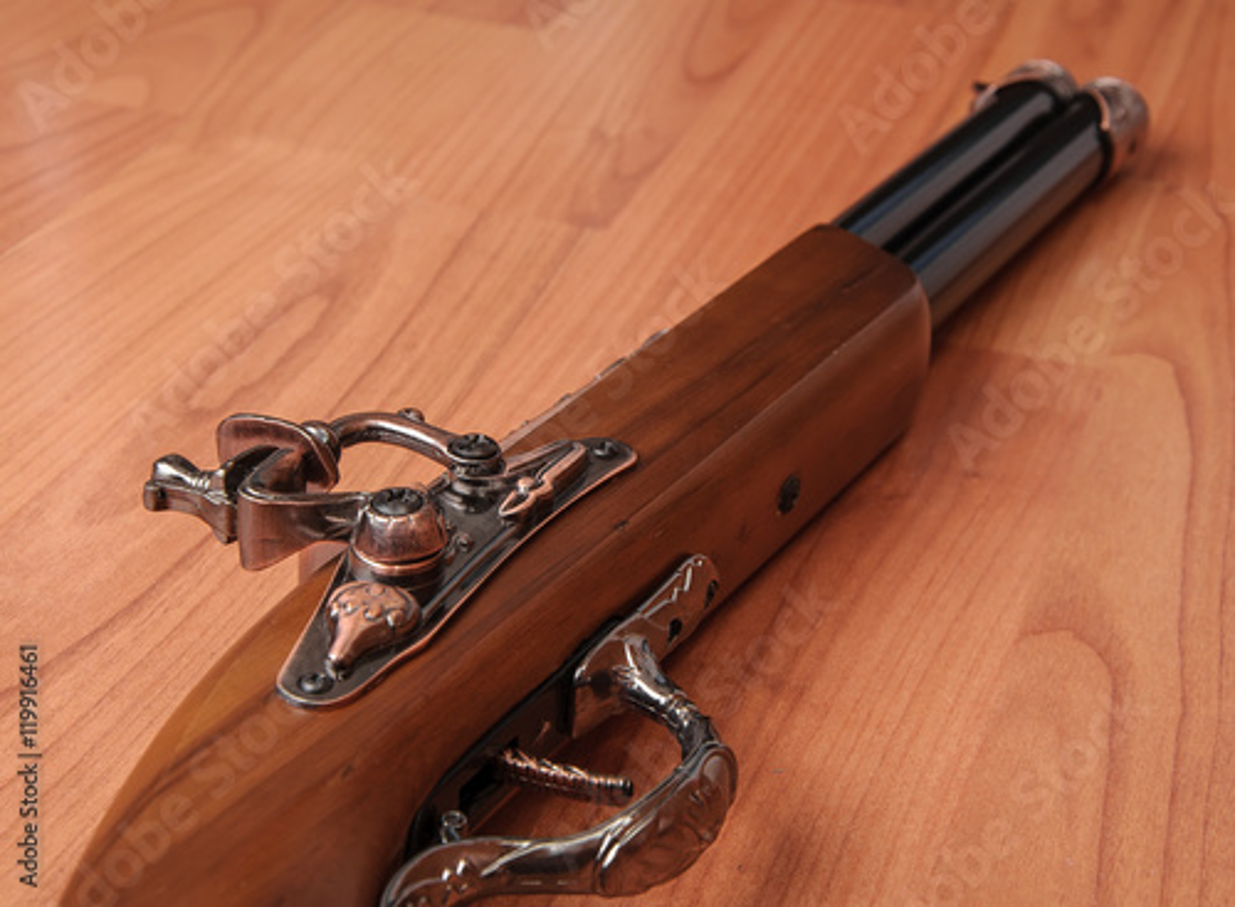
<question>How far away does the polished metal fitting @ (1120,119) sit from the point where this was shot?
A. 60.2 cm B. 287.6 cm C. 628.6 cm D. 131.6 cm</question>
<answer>A.</answer>
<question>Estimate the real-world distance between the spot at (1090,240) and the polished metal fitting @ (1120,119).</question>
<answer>3.1 cm</answer>
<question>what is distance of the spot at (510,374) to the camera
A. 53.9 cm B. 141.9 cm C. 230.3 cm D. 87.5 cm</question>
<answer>A.</answer>
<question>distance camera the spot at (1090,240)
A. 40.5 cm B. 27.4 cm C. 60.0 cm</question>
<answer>C.</answer>
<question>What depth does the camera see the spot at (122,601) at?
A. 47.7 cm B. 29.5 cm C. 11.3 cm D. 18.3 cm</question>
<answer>A.</answer>
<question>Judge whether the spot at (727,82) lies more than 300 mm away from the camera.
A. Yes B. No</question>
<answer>A.</answer>
